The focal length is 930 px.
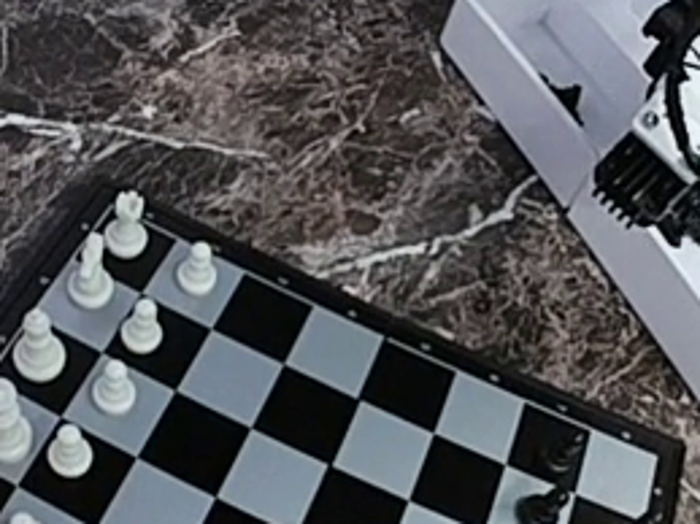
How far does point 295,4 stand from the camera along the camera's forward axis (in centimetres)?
51.6

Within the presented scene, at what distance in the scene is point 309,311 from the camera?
1.247ft

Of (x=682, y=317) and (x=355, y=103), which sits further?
(x=355, y=103)

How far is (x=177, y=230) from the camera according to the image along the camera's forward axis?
1.270ft

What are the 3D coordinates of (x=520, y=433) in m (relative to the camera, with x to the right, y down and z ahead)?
(0.069, 0.071, 0.371)

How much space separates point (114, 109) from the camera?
1.435 feet

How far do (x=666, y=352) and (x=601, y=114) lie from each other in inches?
6.11

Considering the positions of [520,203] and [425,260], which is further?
[520,203]

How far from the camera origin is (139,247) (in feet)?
1.218

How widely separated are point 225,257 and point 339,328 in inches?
2.19

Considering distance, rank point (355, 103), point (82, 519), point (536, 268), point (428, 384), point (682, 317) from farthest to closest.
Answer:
1. point (355, 103)
2. point (536, 268)
3. point (682, 317)
4. point (428, 384)
5. point (82, 519)

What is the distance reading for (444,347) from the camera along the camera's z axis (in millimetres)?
387

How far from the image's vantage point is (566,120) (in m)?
0.451

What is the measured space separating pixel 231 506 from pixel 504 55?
0.278 m

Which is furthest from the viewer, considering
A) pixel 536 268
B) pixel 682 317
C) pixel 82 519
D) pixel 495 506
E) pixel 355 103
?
pixel 355 103

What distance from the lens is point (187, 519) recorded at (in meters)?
0.317

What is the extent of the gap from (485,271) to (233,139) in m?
0.136

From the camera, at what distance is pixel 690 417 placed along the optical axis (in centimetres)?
41.7

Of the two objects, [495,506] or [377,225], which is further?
[377,225]

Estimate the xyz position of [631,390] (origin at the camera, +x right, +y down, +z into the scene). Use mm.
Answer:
(130, 61, 417)

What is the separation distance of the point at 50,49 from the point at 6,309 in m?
0.166

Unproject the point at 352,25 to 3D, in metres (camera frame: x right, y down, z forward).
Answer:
(0.002, -0.134, 0.516)

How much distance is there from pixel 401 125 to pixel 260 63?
0.081 metres
